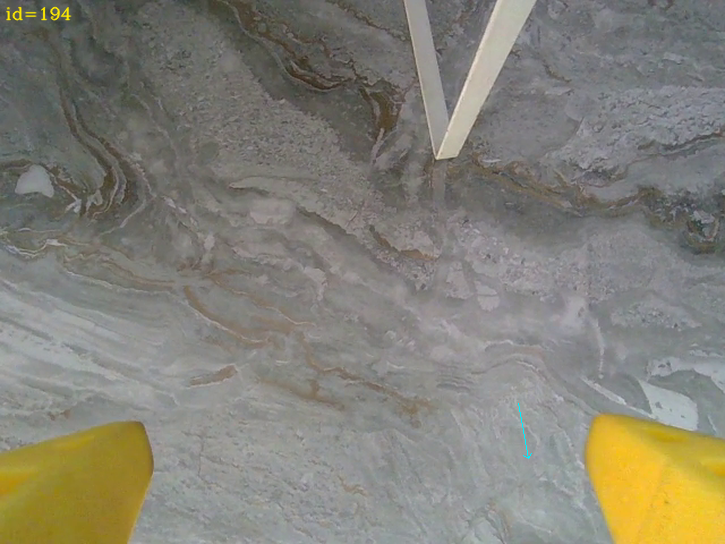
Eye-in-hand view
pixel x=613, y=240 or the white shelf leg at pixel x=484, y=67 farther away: Pixel x=613, y=240
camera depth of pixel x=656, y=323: 23.3 cm
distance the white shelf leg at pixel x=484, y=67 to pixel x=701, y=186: 17.1 cm
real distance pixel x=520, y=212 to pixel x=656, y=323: 9.2 cm
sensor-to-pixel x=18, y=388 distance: 22.8 cm
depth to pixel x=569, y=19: 25.9 cm
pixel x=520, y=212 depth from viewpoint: 24.2 cm
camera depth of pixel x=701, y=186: 24.4 cm
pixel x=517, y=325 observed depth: 23.3 cm
